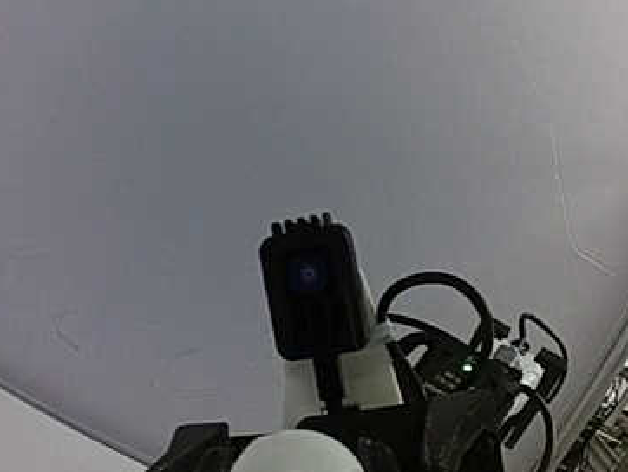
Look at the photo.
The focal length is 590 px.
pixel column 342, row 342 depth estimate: 8.9 inches
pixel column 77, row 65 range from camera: 28.3 inches
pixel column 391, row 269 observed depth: 31.3 inches
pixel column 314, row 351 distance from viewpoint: 8.9 inches
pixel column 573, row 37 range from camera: 28.6 inches
